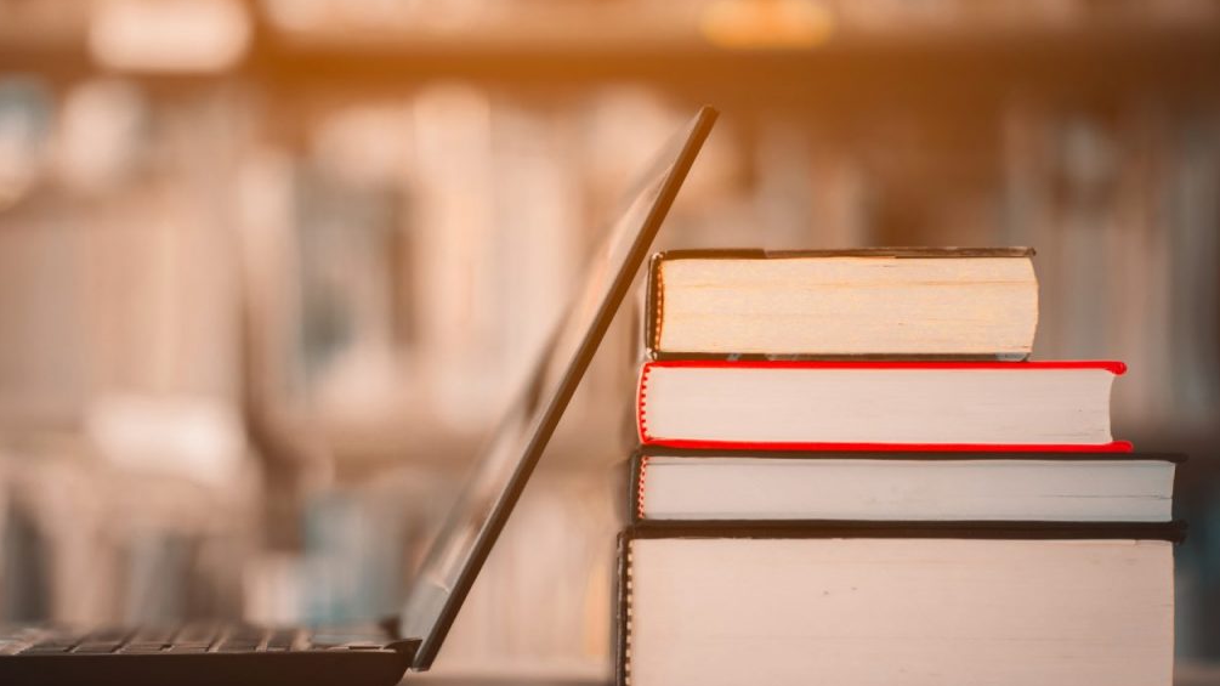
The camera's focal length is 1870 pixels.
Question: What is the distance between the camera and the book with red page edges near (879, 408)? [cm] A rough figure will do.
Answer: Around 64 cm.

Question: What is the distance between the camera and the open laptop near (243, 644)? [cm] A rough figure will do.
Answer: Around 67 cm.

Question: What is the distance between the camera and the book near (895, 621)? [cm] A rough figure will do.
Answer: Around 63 cm.

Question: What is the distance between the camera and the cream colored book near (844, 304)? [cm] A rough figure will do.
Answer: Around 64 cm.

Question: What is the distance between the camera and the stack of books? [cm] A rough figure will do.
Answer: Around 63 cm.

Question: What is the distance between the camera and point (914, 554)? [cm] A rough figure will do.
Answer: Around 63 cm.

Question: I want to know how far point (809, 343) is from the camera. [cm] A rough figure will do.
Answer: Roughly 64 cm from the viewpoint.

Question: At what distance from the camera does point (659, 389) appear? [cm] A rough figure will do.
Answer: Approximately 64 cm.

